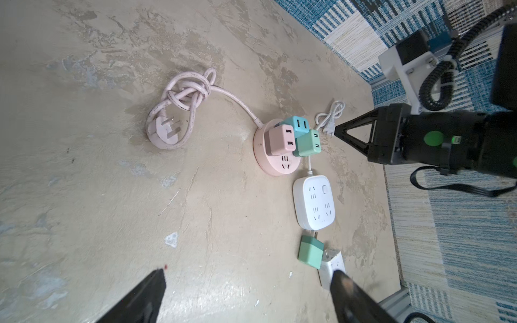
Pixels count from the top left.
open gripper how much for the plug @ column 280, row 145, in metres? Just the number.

0.047

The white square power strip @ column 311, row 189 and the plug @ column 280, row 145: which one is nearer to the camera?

plug

